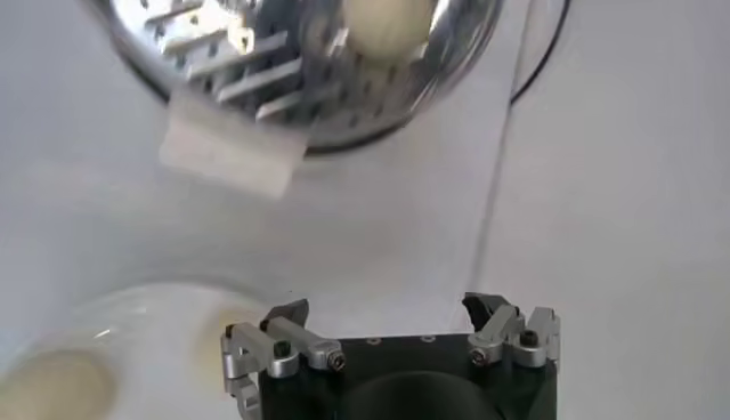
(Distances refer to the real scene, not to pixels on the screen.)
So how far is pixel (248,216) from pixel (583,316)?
20.7 in.
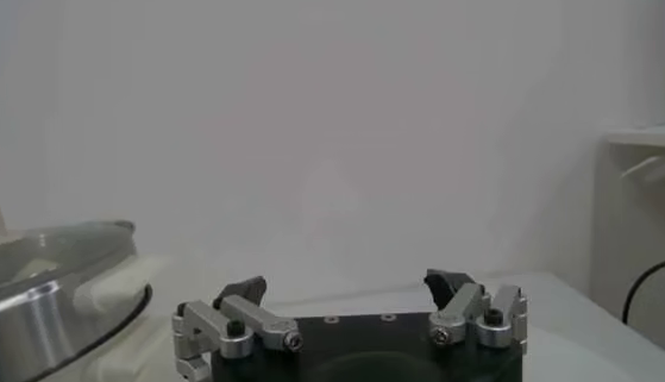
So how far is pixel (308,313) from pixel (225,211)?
8.7 in.
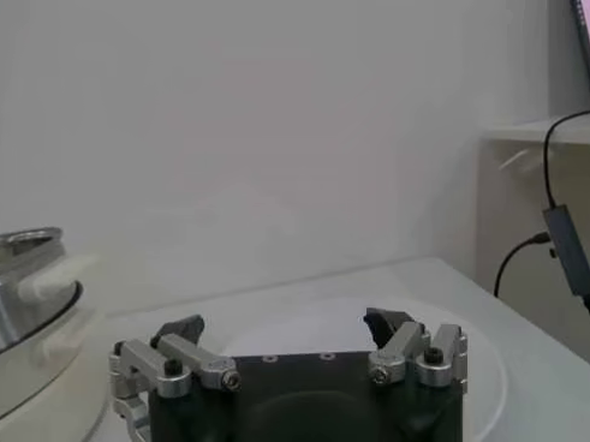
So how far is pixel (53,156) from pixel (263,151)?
14.6 in.
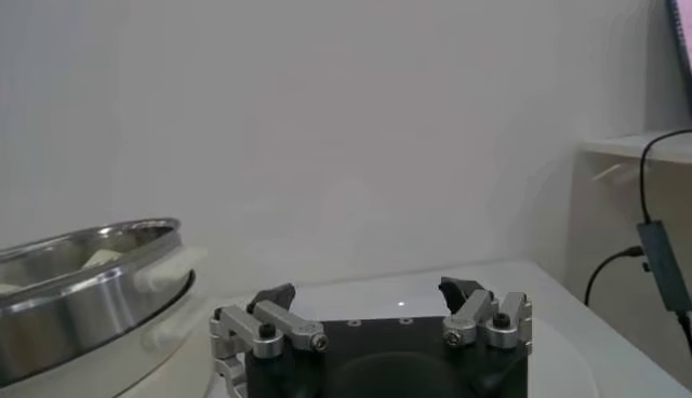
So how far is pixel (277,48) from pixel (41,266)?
20.0 in.
